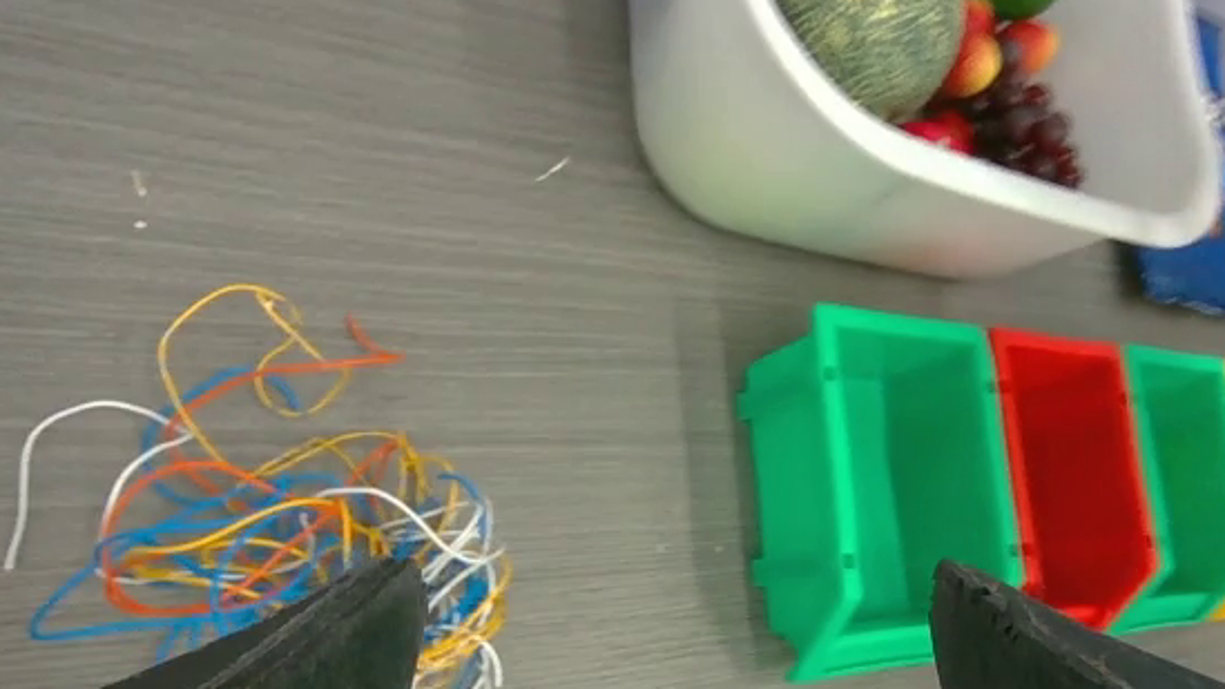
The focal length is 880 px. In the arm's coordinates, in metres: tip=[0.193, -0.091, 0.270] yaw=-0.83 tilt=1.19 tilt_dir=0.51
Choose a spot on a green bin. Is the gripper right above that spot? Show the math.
Green bin: pixel (873, 415)
Spot straight below the gripper: (375, 643)
Error right in the image ≈ 0.276 m
Error up in the image ≈ 0.142 m
Image right, in the arm's axes = (cos(yaw), sin(yaw)) = (cos(-0.83), sin(-0.83)) = (0.675, -0.738)
Image up, in the arm's axes = (-sin(yaw), cos(yaw)) = (0.738, 0.675)
Move = error right * image right + error up * image up = 0.276 * (0.675, -0.738) + 0.142 * (0.738, 0.675) = (0.291, -0.108) m
New position = tip + move = (0.193, -0.091) + (0.291, -0.108) = (0.484, -0.199) m
Length of the move = sqrt(0.291^2 + (-0.108)^2) = 0.310 m
Lined up (within 0.02 m)? 0.310 >= 0.02, so no
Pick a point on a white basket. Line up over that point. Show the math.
White basket: pixel (753, 139)
Spot straight below the gripper: (375, 643)
Error right in the image ≈ 0.129 m
Error up in the image ≈ 0.227 m
Image right, in the arm's axes = (cos(yaw), sin(yaw)) = (cos(-0.83), sin(-0.83)) = (0.675, -0.738)
Image up, in the arm's axes = (-sin(yaw), cos(yaw)) = (0.738, 0.675)
Move = error right * image right + error up * image up = 0.129 * (0.675, -0.738) + 0.227 * (0.738, 0.675) = (0.255, 0.058) m
New position = tip + move = (0.193, -0.091) + (0.255, 0.058) = (0.448, -0.033) m
Length of the move = sqrt(0.255^2 + 0.058^2) = 0.262 m
Lined up before moving (within 0.02 m)? 0.262 >= 0.02, so no
